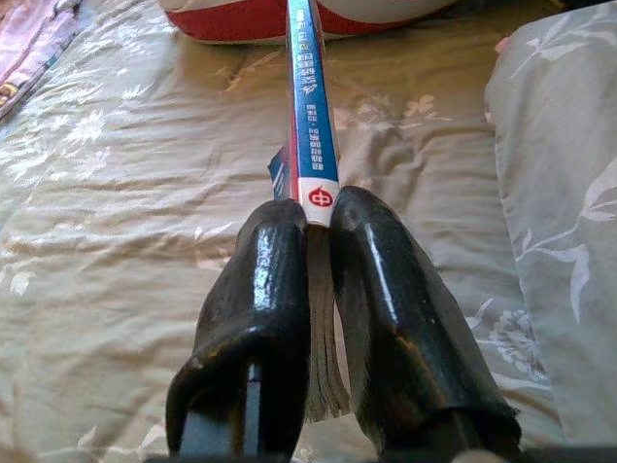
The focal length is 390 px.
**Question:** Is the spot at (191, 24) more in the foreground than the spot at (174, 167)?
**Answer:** no

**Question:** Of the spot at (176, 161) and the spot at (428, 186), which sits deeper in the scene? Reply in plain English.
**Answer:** The spot at (176, 161), by depth.

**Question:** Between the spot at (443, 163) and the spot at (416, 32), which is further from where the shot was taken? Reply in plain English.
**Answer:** The spot at (416, 32) is farther.

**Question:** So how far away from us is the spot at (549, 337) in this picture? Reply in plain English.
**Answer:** 30.2 cm from the camera.

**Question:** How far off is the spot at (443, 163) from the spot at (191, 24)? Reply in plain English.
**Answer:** roughly 51.5 cm

